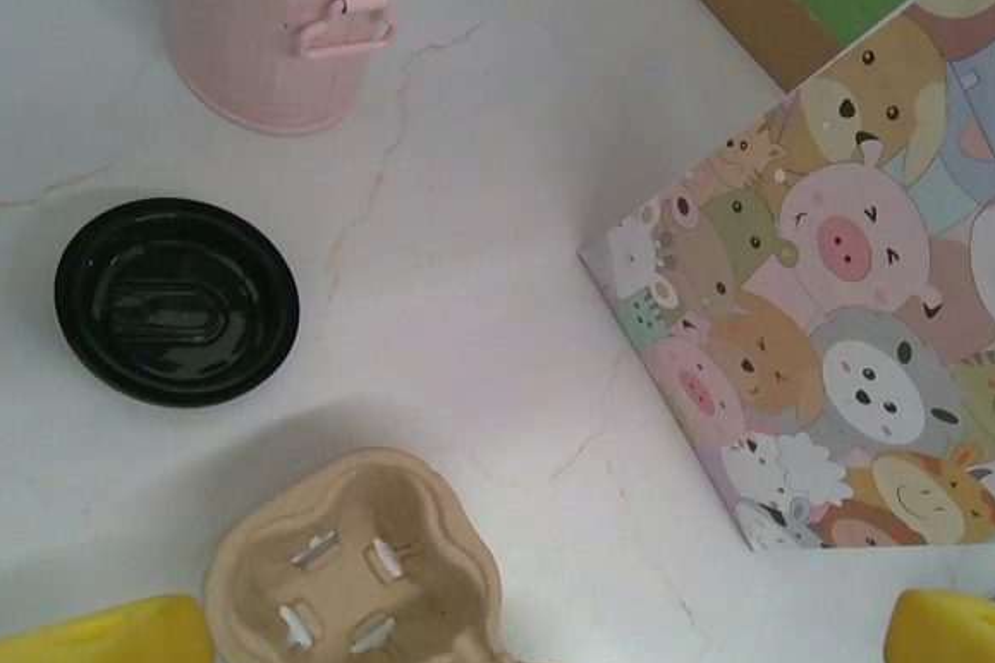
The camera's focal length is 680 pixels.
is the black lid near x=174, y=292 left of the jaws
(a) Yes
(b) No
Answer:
a
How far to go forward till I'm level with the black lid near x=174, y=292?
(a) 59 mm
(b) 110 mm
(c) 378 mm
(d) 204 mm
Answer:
d
